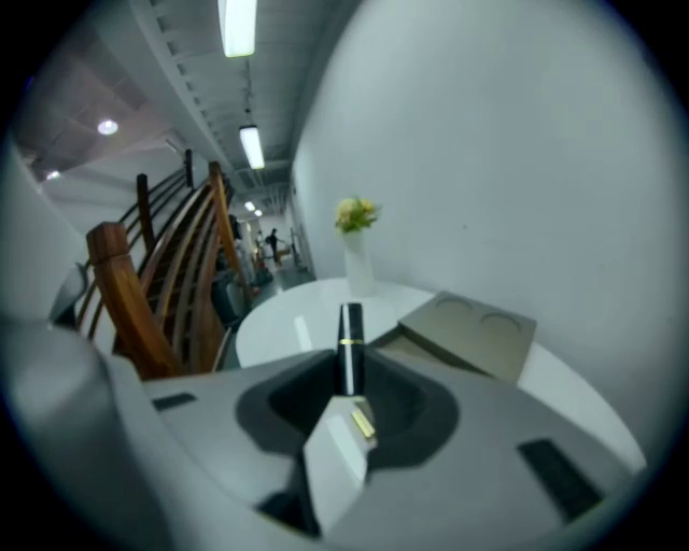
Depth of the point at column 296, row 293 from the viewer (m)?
0.701
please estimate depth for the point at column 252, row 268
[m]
3.199
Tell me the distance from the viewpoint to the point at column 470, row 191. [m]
0.313
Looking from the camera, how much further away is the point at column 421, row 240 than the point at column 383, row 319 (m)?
0.095
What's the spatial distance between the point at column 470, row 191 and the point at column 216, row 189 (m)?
2.957
